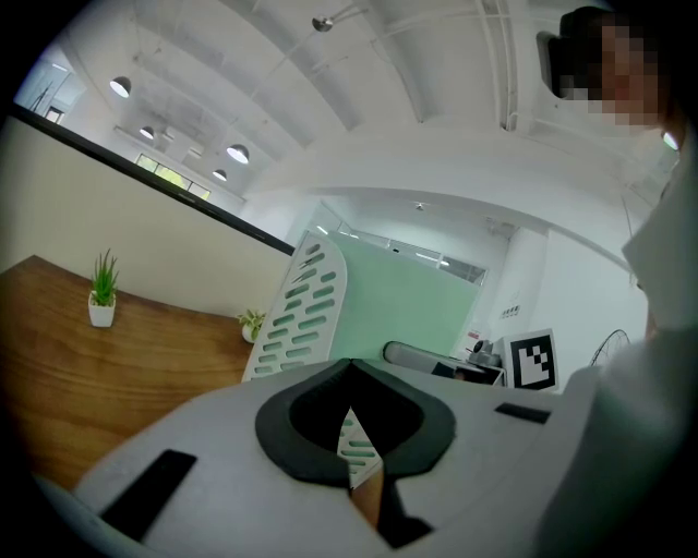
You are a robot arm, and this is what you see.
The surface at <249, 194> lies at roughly 456.9 cm from the camera.
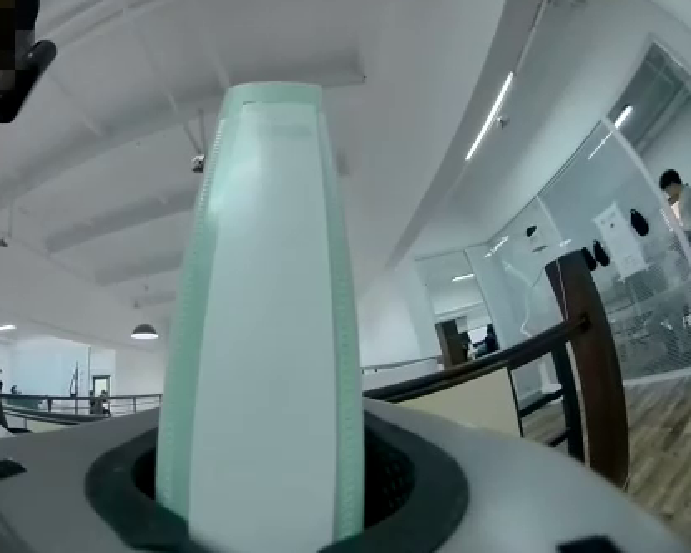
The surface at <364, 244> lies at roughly 368.0 cm from the camera.
